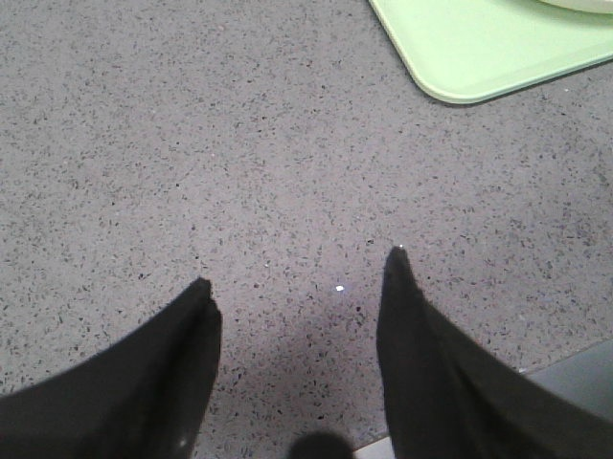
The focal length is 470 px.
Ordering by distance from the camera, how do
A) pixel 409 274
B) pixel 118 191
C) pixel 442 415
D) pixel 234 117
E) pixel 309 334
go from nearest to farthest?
1. pixel 442 415
2. pixel 409 274
3. pixel 309 334
4. pixel 118 191
5. pixel 234 117

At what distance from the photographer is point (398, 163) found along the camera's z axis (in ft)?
0.99

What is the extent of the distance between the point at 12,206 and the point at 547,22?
1.276 feet

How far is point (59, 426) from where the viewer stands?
61 millimetres

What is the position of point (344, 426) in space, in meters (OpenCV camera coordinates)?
(0.019, 0.109, 0.237)

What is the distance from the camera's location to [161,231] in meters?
0.29

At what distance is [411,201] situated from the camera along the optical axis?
0.950 feet

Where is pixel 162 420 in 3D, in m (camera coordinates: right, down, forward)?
(-0.025, 0.037, 0.082)

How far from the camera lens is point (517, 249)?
27.3 cm

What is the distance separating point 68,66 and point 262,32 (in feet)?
0.48

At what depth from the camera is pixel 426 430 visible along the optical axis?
0.09m

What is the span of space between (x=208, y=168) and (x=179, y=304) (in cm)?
21.2

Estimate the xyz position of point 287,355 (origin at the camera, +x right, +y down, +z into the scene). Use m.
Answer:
(-0.010, 0.079, 0.253)

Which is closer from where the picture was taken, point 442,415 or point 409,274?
point 442,415

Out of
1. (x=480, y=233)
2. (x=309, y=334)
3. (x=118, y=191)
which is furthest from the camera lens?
(x=118, y=191)

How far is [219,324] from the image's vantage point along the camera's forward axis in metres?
0.12

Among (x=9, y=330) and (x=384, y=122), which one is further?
(x=384, y=122)

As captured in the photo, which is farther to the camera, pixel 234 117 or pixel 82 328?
pixel 234 117

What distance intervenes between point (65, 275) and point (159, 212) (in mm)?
64

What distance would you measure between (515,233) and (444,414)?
0.22 meters

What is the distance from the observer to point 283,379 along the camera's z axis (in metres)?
0.25

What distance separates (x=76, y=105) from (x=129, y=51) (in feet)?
0.19

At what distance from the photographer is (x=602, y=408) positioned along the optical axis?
0.23 meters
